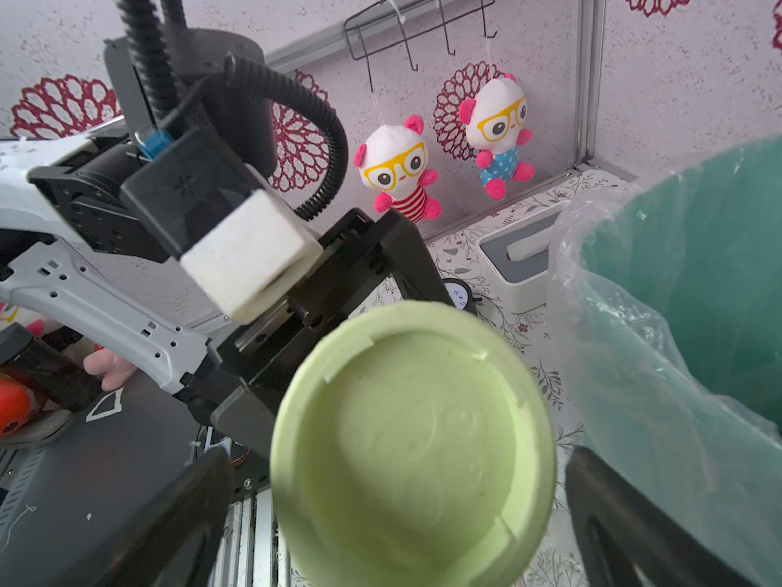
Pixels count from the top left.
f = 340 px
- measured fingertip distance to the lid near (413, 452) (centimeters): 0.8
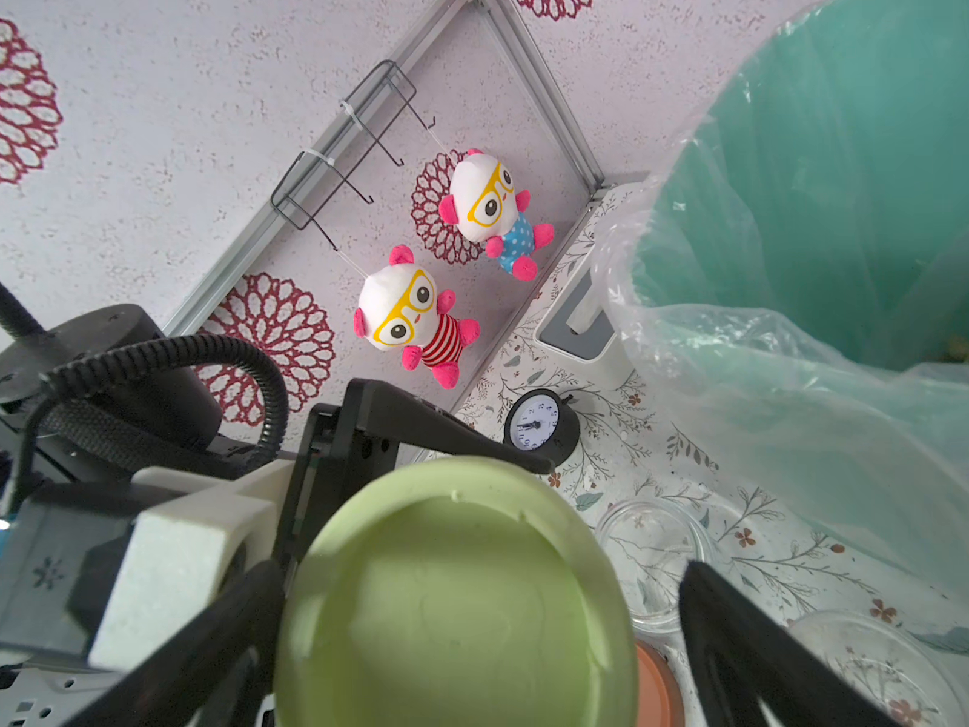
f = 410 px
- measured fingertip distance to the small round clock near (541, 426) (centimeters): 40.5
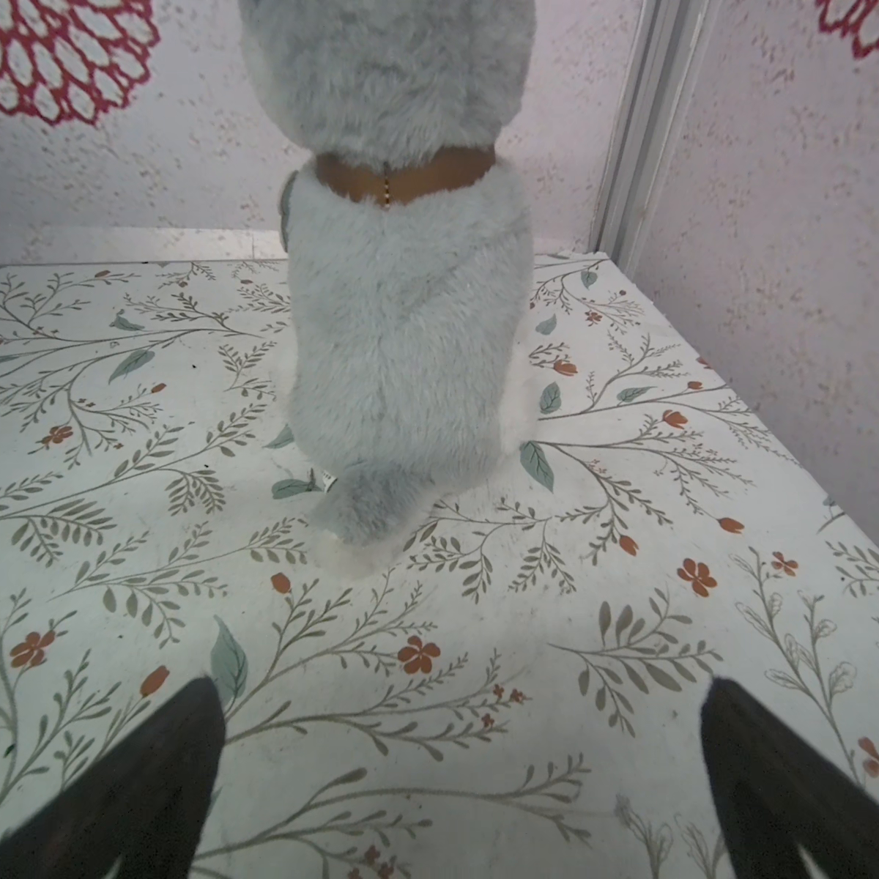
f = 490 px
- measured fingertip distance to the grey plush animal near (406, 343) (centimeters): 12.7
